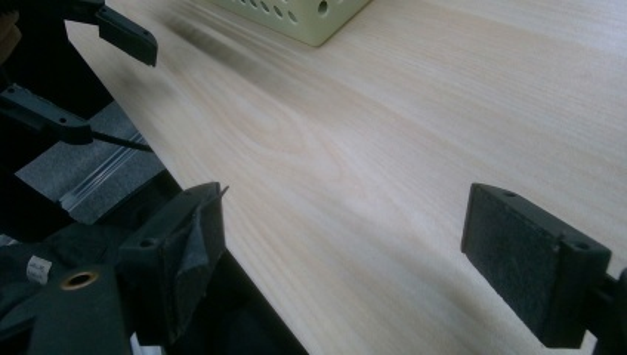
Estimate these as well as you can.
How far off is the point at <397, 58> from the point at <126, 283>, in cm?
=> The distance is about 17.8 cm.
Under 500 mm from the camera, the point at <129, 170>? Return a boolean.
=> False
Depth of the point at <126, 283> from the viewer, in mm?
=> Maybe 64 mm.
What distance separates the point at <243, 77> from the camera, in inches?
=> Its depth is about 8.8 in.
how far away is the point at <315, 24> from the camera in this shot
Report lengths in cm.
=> The depth is 19.9 cm.
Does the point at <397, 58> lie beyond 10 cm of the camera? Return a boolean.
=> True
